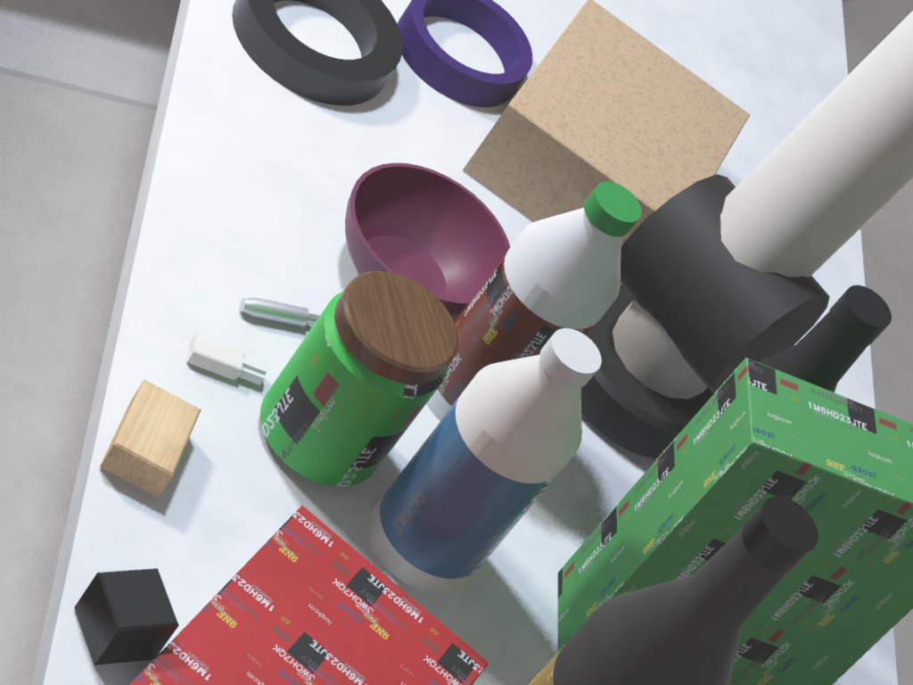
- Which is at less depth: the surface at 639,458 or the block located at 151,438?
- the block located at 151,438
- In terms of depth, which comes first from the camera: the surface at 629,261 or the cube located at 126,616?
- the cube located at 126,616
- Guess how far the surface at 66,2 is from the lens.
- 9.1 ft
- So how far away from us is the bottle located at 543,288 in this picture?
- 4.8 ft
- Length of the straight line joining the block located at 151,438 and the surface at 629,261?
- 1.1 ft
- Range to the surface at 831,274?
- 6.0 ft
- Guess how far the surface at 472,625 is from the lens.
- 4.7 ft
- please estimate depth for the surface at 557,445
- 4.5 ft
